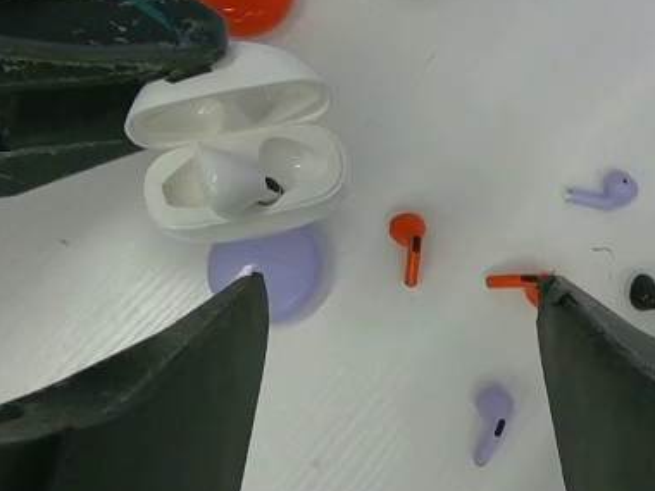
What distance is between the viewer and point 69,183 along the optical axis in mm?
321

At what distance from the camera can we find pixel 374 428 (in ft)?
0.968

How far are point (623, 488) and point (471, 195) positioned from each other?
22.6 centimetres

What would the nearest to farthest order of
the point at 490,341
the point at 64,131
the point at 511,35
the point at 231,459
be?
the point at 231,459, the point at 64,131, the point at 490,341, the point at 511,35

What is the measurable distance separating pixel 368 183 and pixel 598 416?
22.0 cm

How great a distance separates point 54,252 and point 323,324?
12.5 cm

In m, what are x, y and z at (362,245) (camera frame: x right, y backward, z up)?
(0.017, -0.307, 0.000)

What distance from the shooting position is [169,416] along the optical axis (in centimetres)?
9.2

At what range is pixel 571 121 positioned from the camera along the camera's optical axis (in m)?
0.309

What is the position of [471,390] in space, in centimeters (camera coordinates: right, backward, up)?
(6.4, -29.4, -6.4)

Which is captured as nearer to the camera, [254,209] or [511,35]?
[254,209]

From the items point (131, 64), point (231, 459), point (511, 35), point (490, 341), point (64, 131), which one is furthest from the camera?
point (511, 35)

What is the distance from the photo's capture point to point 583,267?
298mm

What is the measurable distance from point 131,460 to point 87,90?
121 mm

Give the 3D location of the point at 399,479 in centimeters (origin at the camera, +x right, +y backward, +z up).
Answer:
(3.1, -29.1, -10.0)

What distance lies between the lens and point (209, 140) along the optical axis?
0.162 m

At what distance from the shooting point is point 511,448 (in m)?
0.289

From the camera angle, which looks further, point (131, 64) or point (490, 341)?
point (490, 341)

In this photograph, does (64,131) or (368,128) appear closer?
(64,131)

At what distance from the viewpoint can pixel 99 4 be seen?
0.153 meters

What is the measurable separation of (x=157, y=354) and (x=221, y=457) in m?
0.025

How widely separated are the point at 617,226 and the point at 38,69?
249mm

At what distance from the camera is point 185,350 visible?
103 millimetres
